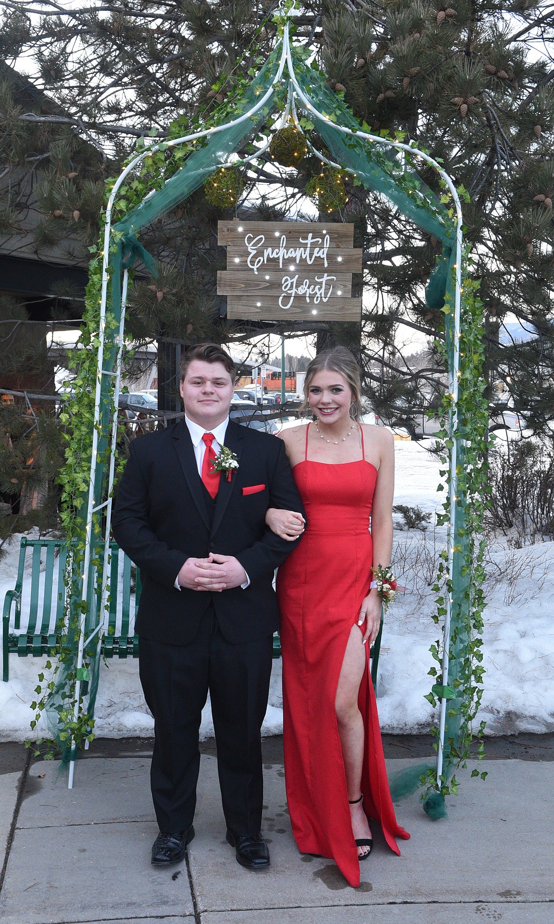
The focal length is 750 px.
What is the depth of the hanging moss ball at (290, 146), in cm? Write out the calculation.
Edge pixels: (288, 125), (288, 166)
Real size: about 21.5 cm
Size in the image = 166 - 125 = 41 px
Depth = focal length * real size / size in the image = 750 * 21.5 / 41 = 393.3 cm
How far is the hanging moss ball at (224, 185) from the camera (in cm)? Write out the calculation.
Edge pixels: (223, 168), (223, 208)
Real size: about 22.1 cm
Size in the image = 208 - 168 = 40 px
Depth = focal length * real size / size in the image = 750 * 22.1 / 40 = 414.4 cm
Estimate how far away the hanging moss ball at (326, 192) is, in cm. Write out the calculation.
Edge pixels: (317, 174), (341, 208)
Real size: about 23.4 cm
Size in the image = sqrt((341 - 317)^2 + (208 - 174)^2) = 42 px
Depth = focal length * real size / size in the image = 750 * 23.4 / 42 = 417.9 cm
